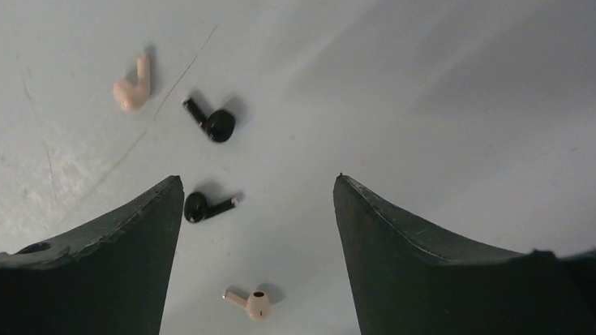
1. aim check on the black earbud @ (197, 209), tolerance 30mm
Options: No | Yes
No
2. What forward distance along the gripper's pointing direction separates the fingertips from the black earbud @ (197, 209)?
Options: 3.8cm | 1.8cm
1.8cm
